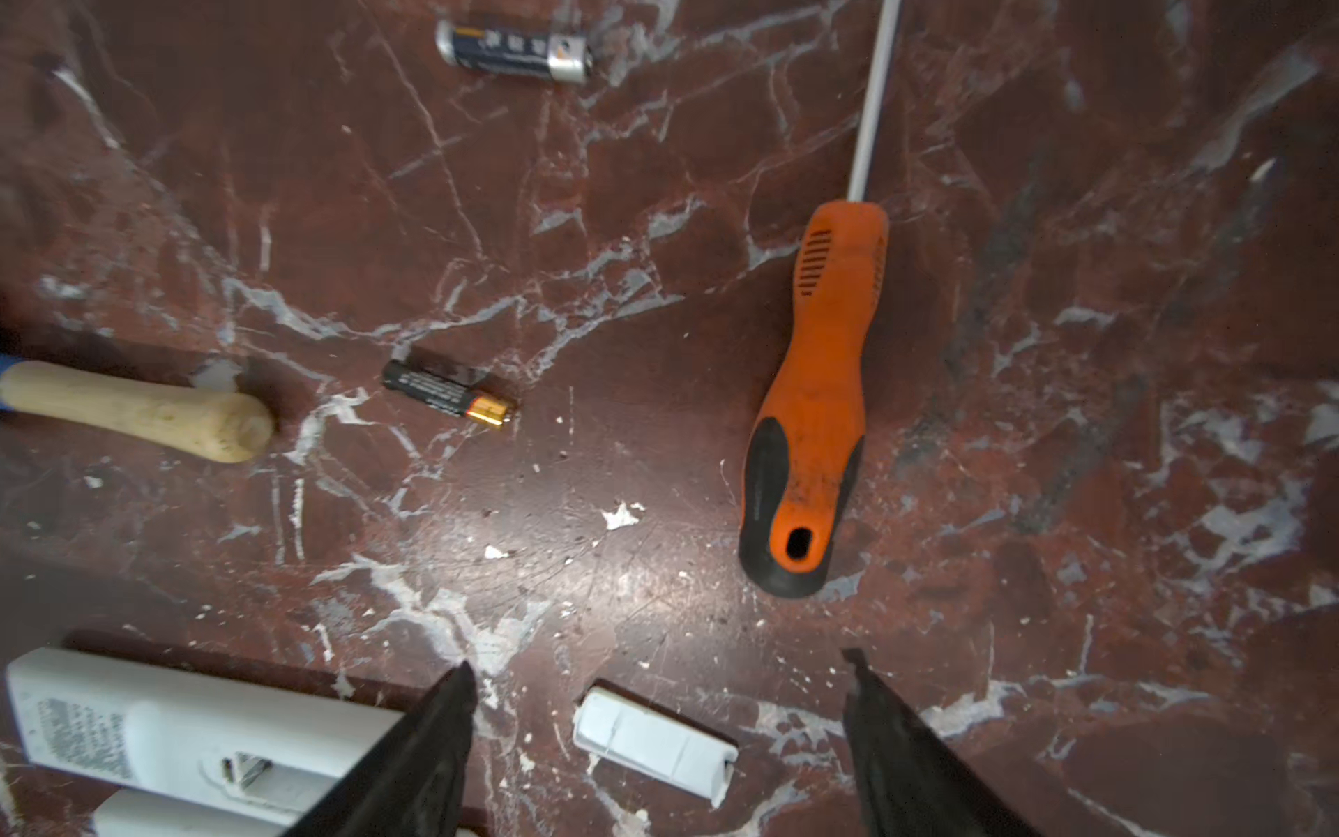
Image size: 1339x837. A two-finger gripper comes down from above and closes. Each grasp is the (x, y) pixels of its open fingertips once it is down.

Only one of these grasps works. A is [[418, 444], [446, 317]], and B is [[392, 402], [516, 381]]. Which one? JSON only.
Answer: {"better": "A", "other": "slips"}

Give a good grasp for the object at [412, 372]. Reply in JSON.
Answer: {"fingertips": [[445, 438], [463, 343]]}

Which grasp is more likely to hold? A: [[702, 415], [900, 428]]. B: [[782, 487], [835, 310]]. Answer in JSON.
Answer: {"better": "A", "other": "too_narrow"}

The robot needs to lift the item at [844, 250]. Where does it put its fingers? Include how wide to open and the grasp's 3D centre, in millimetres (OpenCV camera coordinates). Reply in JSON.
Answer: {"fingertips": [[723, 379], [895, 426]], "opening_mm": 52, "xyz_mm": [46, -6, 141]}

